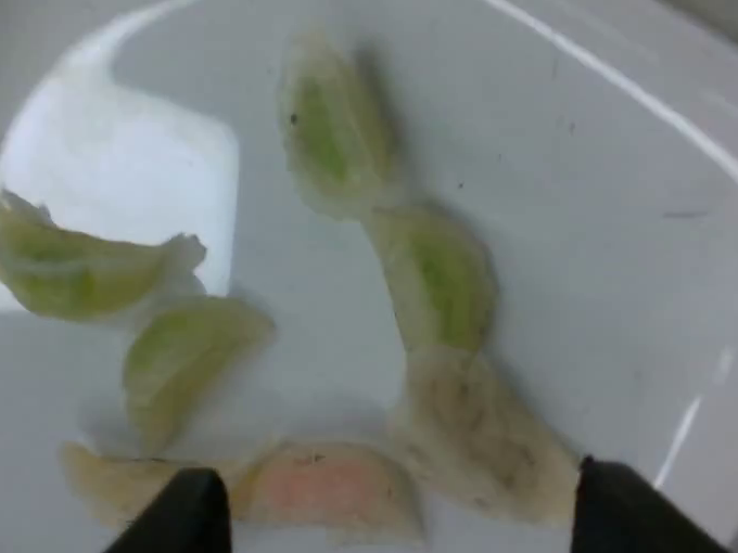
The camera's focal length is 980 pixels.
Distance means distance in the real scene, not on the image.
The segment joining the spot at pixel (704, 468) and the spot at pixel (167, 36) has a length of 0.18 m.
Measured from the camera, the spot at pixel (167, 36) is 0.26 m away.
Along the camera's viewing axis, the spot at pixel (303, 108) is 0.25 m out.
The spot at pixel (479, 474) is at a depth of 0.25 m.
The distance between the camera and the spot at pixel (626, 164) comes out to 0.24 m.
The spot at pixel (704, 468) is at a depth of 0.23 m.
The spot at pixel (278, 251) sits 0.26 m from the camera.
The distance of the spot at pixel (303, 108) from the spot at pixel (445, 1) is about 0.04 m.
